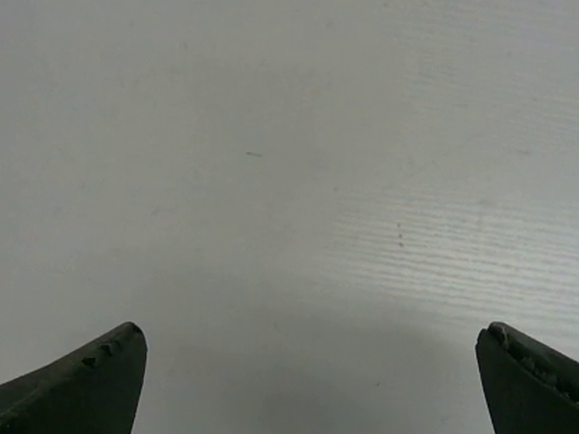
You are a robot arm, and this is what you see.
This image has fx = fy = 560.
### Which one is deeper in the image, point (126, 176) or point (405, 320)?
point (126, 176)

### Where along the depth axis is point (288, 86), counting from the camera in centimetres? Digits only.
32.5

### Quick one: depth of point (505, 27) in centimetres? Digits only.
30.5

